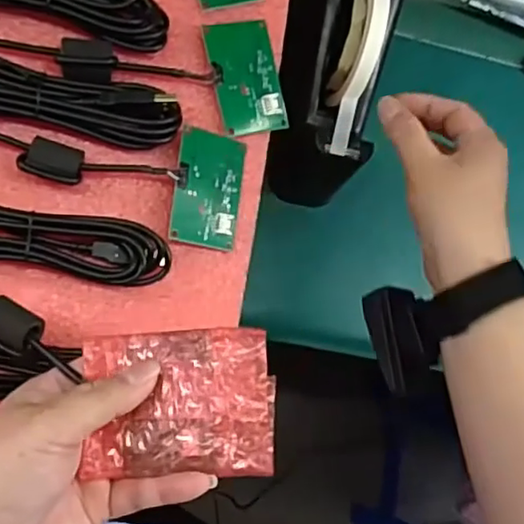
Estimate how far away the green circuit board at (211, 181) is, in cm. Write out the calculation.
Endpoints: (215, 133), (199, 246)
Actual span ≈ 7.0 cm
Span in the image = sqrt((215 - 199)^2 + (246 - 133)^2) = 114 px
Focal length ≈ 610 px
Depth = focal length * actual span / span in the image = 610 * 7.0 / 114 = 37.5 cm
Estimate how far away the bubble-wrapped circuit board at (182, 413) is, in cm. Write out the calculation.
Endpoints: (87, 377), (274, 377)
Actual span ≈ 9.1 cm
Span in the image = 274 - 87 = 187 px
Depth = focal length * actual span / span in the image = 610 * 9.1 / 187 = 29.7 cm
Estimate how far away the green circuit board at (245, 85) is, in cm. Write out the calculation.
Endpoints: (232, 22), (258, 133)
Actual span ≈ 7.2 cm
Span in the image = sqrt((258 - 232)^2 + (133 - 22)^2) = 114 px
Depth = focal length * actual span / span in the image = 610 * 7.2 / 114 = 38.5 cm
